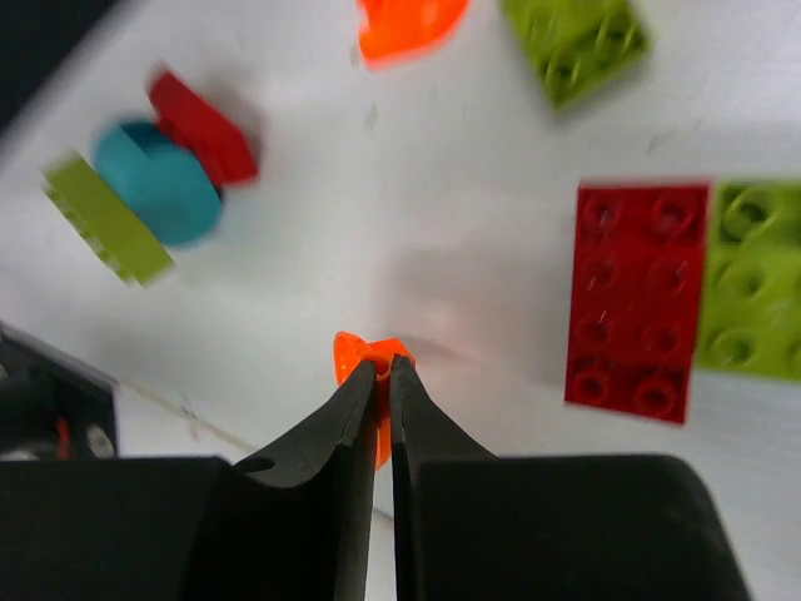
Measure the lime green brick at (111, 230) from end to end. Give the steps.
Physical size ≈ 6.9 cm
Endpoints: (53, 167), (155, 277)
Apparent size = sqrt((155 - 53)^2 + (277 - 167)^2) = 150 px
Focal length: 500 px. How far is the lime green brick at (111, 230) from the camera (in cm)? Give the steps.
Depth = focal length * physical size / apparent size = 500 * 6.9 / 150 = 23.0 cm
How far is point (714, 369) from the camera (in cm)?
12.1
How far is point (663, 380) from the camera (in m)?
0.13
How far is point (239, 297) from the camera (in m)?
0.27
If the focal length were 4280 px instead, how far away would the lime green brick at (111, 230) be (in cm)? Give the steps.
Depth = focal length * physical size / apparent size = 4280 * 6.9 / 150 = 196.9 cm
